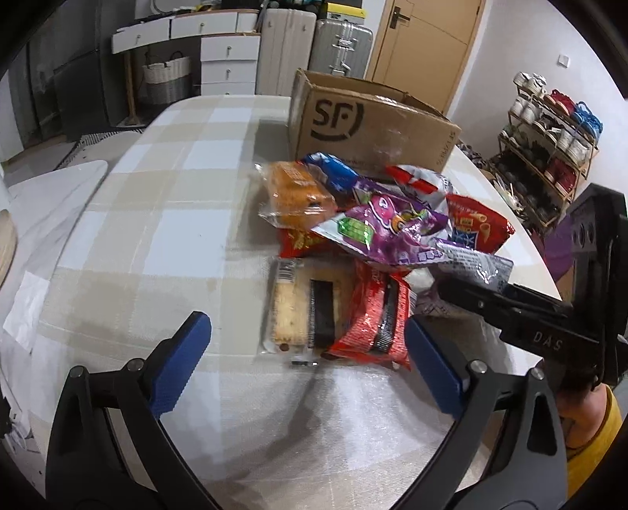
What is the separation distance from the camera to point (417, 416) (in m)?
0.14

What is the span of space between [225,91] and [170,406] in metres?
1.92

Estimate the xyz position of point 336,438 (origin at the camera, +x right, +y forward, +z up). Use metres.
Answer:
(0.018, 0.125, -0.128)

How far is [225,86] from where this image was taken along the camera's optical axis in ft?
4.56

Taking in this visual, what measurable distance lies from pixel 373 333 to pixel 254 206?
0.609 feet

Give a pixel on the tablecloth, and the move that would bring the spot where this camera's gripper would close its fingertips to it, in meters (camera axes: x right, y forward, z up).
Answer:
(157, 220), offset (-0.170, 0.099, 0.067)

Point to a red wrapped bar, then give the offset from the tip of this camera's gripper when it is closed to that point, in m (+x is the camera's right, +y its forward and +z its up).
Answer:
[373,318], offset (0.042, 0.021, -0.011)

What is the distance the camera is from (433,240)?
15.9 cm

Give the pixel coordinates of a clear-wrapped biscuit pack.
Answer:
(302, 306)

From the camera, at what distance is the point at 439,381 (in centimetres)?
7.1

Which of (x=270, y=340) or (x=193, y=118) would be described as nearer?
(x=270, y=340)

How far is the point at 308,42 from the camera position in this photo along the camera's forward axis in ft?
4.03

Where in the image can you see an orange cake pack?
[298, 192]

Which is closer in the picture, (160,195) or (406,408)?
(406,408)

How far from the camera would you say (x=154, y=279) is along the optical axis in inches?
7.23

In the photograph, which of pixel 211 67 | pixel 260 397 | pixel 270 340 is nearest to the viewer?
pixel 260 397

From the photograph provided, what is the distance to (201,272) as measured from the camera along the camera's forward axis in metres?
0.20

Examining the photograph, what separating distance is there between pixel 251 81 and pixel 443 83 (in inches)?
82.28

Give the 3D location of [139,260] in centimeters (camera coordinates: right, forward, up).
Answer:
(-16.6, 19.4, -1.1)

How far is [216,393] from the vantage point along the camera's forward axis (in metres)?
0.13

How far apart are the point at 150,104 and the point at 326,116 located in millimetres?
1992
